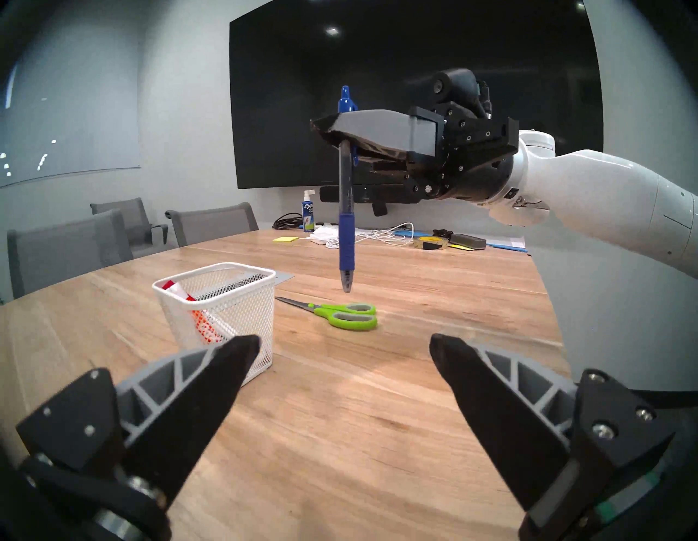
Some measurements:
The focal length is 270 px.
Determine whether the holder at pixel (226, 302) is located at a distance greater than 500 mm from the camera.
no
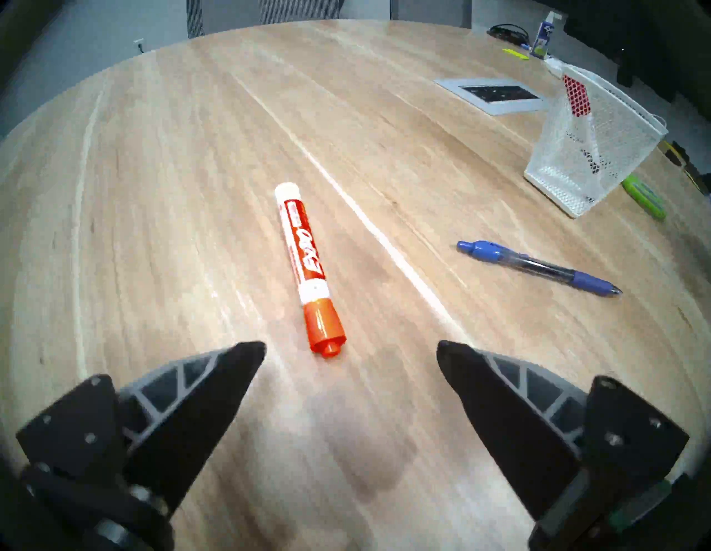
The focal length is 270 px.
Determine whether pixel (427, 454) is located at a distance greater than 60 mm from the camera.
yes
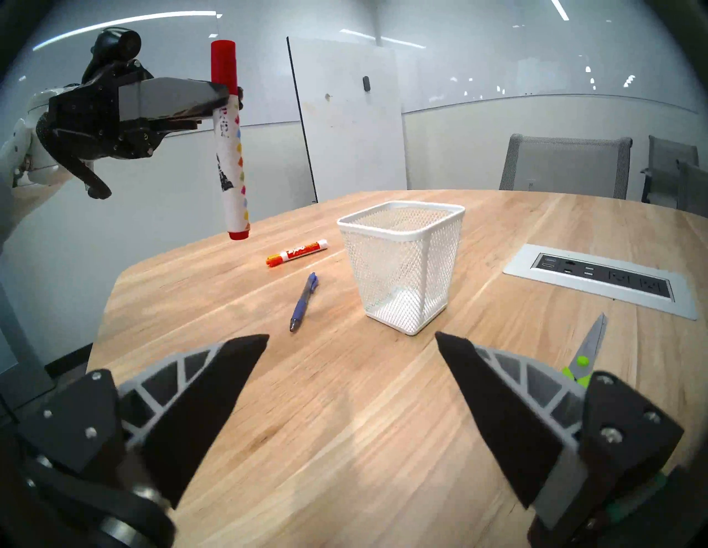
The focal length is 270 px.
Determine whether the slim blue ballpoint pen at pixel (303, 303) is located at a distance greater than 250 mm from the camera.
yes
